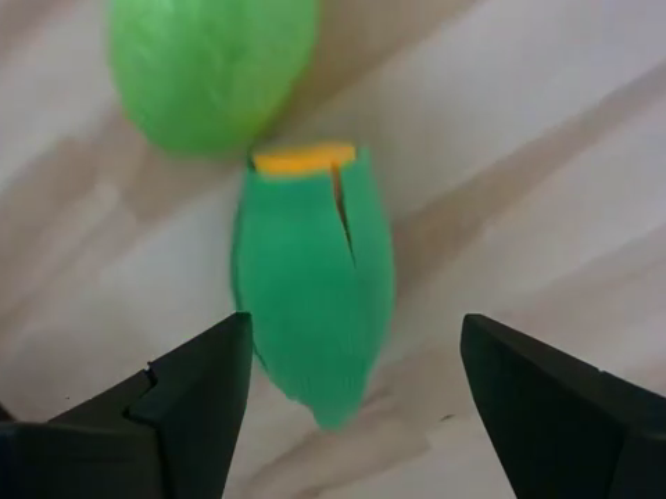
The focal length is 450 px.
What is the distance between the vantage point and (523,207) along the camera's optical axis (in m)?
0.168

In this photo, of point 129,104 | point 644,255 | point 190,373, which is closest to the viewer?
point 190,373

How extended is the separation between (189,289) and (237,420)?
10.2 cm

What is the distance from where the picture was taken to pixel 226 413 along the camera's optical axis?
85 millimetres

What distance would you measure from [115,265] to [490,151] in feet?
0.501

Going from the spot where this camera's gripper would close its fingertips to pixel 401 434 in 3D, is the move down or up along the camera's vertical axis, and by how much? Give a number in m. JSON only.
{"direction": "down", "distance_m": 0.069}

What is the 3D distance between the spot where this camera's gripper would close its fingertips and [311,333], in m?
0.041

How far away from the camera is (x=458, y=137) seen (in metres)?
0.159

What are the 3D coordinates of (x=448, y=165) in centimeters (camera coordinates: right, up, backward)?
(4.1, 3.0, -16.3)

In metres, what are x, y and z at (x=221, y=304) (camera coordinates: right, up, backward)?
(-0.047, -0.023, -0.188)

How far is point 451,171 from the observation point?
0.536 feet

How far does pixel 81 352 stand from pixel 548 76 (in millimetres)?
219

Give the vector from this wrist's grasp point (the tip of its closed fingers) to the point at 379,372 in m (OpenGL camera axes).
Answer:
(0.014, -0.036, -0.089)

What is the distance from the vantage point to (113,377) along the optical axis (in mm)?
205

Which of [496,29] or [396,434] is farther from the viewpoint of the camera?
[396,434]

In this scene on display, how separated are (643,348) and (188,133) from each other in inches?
7.73

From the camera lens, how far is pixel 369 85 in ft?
0.501

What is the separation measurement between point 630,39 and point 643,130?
0.031 metres

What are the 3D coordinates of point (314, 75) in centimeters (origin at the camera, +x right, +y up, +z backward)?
(-0.7, 5.9, -15.2)

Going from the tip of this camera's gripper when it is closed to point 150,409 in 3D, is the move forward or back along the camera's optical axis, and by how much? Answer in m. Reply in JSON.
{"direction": "back", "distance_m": 0.050}

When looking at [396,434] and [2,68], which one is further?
[396,434]

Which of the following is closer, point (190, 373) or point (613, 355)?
point (190, 373)

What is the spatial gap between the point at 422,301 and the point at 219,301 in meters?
0.084

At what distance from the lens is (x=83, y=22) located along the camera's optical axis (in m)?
0.147

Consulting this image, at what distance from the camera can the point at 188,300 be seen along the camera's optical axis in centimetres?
18.7

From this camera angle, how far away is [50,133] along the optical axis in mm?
162

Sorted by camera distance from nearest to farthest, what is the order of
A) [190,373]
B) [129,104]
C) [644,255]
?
[190,373] < [129,104] < [644,255]
